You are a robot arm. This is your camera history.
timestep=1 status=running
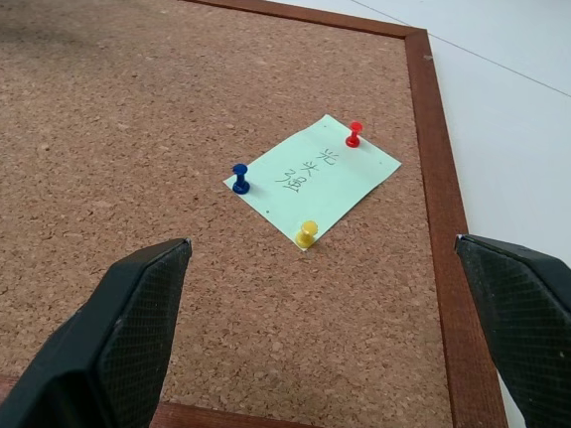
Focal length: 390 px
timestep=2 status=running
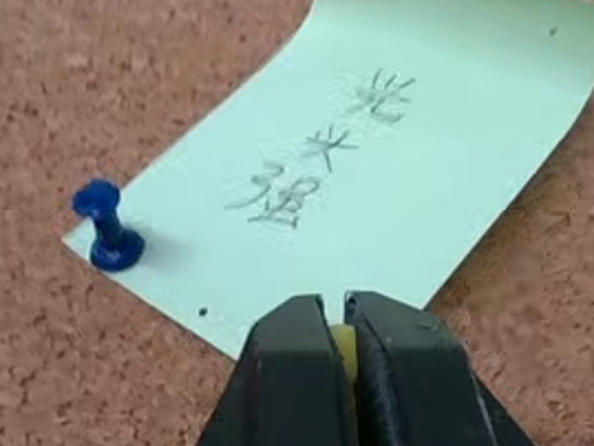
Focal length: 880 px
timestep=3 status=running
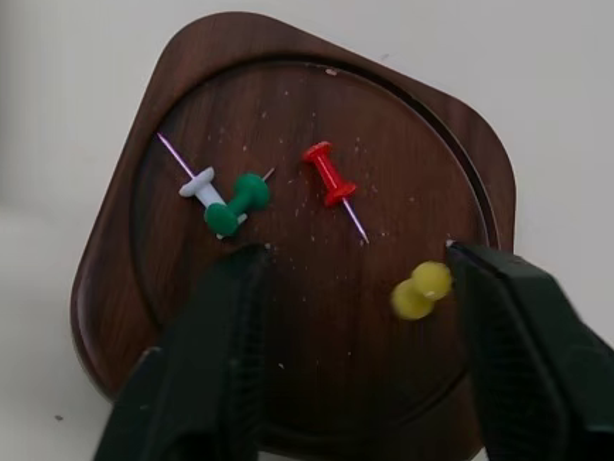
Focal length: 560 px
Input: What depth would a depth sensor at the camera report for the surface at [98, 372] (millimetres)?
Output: 101
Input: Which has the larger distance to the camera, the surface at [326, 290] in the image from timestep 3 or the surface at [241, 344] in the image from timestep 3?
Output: surface at [326, 290] in the image from timestep 3
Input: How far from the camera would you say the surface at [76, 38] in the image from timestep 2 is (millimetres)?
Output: 157
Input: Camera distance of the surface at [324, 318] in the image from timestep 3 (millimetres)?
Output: 122
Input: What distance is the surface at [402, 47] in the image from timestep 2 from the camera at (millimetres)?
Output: 152
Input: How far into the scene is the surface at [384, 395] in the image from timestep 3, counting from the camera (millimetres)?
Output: 120
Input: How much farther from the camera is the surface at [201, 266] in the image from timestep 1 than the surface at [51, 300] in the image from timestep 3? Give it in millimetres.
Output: 48
